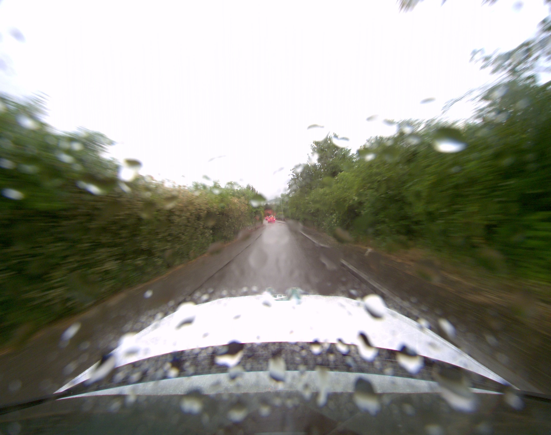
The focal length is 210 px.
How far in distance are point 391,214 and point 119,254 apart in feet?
23.9

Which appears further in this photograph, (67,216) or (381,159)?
(381,159)

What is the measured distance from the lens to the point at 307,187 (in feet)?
75.0

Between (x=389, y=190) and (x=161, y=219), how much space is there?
6.45m

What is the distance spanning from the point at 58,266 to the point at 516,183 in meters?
7.01

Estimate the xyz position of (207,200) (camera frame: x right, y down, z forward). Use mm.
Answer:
(-3005, -643, 8635)

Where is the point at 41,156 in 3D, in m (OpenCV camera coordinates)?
(-2.79, -0.69, 2.41)

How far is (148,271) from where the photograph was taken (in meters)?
5.17

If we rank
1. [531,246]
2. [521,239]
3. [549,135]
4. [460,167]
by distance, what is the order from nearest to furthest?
[549,135]
[521,239]
[531,246]
[460,167]

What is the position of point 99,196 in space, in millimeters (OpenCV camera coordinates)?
(-3004, -327, 3450)

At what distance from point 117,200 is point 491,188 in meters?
6.48

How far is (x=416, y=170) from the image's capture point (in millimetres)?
4455

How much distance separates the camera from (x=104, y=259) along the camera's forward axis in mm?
3670

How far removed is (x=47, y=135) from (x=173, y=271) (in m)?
4.62

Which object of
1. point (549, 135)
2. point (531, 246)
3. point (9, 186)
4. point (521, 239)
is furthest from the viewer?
point (531, 246)

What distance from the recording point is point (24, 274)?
2.71 meters

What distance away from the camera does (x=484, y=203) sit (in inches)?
141

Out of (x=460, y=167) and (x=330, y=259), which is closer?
(x=460, y=167)

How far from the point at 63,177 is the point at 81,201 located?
2.08 ft

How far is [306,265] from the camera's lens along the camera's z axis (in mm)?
6693

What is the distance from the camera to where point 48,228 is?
280 cm

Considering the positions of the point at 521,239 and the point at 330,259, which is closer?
the point at 521,239

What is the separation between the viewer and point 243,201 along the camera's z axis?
15941mm
